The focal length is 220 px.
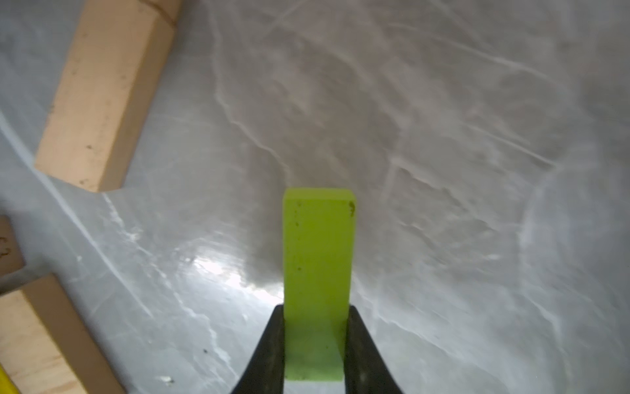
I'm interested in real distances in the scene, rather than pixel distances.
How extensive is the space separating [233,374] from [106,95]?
0.146m

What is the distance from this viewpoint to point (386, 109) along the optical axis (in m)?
0.118

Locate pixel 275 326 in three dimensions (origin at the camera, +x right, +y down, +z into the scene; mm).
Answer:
(-13, 41, 74)

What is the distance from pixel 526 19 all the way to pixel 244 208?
0.181 m

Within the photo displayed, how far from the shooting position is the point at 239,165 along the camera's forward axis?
0.371 ft

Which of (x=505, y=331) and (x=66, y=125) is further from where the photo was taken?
(x=505, y=331)

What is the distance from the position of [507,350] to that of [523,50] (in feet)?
0.583

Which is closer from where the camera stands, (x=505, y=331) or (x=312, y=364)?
(x=312, y=364)

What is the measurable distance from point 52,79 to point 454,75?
0.642ft

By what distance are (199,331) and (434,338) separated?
0.471ft

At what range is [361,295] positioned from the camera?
13.2 centimetres

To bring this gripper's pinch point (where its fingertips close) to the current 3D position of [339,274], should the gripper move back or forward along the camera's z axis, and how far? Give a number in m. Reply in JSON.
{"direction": "back", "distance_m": 0.019}

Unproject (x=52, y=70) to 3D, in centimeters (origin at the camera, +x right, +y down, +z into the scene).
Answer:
(-11.7, -5.2, 9.9)

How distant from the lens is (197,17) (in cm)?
10.2

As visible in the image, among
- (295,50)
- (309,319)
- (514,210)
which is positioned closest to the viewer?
(309,319)

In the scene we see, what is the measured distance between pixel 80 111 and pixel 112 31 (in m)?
0.033

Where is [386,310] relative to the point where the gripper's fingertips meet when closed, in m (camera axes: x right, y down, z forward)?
(0.045, 0.016, 0.040)

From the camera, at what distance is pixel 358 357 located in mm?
63

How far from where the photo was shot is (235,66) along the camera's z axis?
0.106 meters

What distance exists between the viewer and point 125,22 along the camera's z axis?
0.087 meters

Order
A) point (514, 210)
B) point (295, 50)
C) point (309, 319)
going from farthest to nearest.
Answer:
point (514, 210)
point (295, 50)
point (309, 319)

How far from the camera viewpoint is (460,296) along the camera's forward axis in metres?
0.140

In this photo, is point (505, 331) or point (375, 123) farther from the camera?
point (505, 331)

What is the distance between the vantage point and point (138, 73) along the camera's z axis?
0.297ft

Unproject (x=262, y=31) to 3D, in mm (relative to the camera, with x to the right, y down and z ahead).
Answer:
(-25, -73, 106)

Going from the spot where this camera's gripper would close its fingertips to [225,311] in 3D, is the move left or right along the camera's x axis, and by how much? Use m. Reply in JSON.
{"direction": "left", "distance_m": 0.049}

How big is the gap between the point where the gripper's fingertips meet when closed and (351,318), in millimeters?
24
